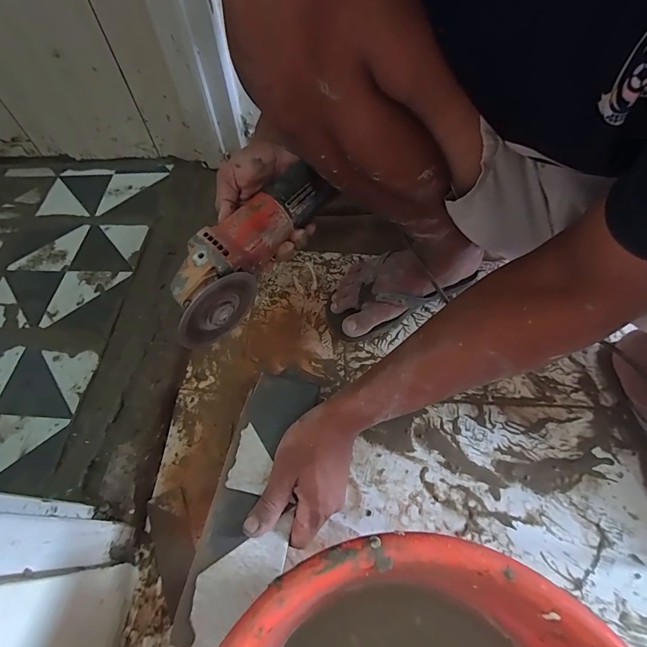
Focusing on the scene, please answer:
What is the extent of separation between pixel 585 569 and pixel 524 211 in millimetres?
373

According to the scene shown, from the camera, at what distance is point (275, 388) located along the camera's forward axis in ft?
1.30

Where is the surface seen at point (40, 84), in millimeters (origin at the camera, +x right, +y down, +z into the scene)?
(-499, -422, 610)

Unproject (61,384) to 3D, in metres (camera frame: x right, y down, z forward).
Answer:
(-0.369, 0.086, 0.484)

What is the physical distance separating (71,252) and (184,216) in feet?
0.68

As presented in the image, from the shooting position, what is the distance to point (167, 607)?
362 mm

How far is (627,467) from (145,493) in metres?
0.56

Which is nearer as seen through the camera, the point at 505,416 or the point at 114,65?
the point at 505,416

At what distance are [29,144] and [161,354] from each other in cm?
58.4

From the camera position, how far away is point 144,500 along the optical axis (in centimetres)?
40.6

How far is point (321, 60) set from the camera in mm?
232

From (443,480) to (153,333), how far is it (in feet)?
1.46

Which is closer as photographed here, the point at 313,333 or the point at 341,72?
the point at 341,72

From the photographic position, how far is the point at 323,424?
1.090ft

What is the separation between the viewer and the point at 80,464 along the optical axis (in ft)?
1.40

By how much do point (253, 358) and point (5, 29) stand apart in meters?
0.63

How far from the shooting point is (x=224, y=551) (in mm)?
320

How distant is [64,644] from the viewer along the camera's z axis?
26.7 cm

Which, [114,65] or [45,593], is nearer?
[45,593]

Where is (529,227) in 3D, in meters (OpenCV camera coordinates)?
(0.220, -0.103, 0.400)

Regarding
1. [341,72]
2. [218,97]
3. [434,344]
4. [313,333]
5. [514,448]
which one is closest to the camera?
[341,72]

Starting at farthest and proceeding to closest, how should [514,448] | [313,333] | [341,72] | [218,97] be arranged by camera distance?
[218,97] > [313,333] > [514,448] > [341,72]

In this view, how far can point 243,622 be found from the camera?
207mm
